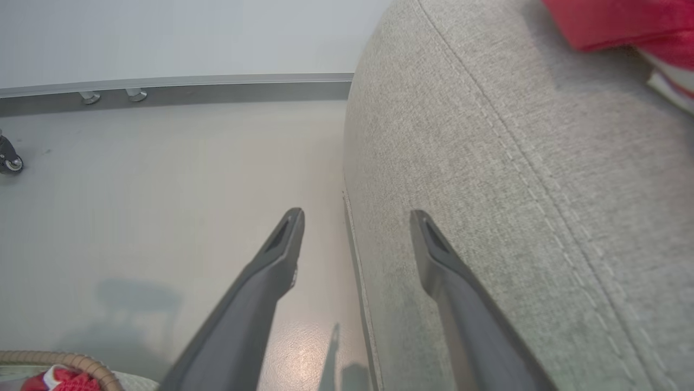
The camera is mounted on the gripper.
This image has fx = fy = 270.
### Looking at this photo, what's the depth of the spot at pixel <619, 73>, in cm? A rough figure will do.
I'd estimate 10 centimeters.

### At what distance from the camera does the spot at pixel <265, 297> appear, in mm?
Looks like 73 millimeters.

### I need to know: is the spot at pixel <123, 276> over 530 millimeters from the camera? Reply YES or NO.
NO

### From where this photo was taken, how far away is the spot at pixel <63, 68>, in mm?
449 millimeters, roughly.

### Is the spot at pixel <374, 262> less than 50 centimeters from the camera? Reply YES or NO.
YES

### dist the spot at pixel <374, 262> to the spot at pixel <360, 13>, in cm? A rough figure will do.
My estimate is 44 centimeters.

